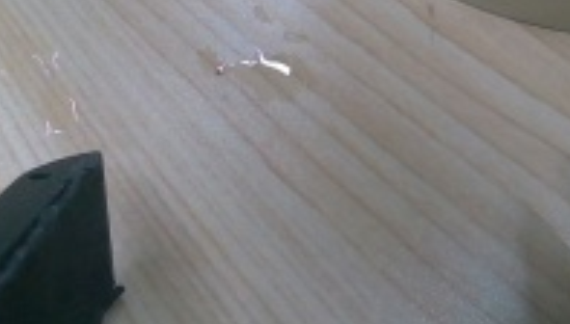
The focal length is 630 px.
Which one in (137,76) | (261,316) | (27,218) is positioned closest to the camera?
(27,218)

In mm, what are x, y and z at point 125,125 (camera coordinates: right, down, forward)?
(-29, -7, 117)

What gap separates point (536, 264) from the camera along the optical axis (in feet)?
0.339

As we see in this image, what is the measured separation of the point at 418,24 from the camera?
0.127 metres

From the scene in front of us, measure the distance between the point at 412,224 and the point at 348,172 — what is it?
0.047 feet

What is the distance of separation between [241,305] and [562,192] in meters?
0.059

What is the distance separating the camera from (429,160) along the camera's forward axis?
11.2 cm

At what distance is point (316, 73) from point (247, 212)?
0.031 meters

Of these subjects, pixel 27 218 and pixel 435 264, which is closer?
pixel 27 218

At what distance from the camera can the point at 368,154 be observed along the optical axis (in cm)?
11.3

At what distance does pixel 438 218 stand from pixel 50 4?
90 mm

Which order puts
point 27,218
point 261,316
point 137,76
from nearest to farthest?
point 27,218 < point 261,316 < point 137,76

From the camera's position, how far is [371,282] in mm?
103

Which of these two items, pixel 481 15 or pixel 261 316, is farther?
pixel 481 15

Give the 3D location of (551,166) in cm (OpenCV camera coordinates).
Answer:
(4.8, 0.1, 11.1)

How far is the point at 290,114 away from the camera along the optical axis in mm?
117

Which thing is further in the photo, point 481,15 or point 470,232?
point 481,15

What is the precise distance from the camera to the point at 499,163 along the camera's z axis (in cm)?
11.2

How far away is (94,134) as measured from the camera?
0.382ft

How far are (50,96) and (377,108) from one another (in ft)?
0.204

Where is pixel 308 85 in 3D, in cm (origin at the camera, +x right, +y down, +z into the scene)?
(0.5, -1.5, 12.0)

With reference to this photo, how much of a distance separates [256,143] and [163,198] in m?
0.019

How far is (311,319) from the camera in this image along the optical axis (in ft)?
0.329
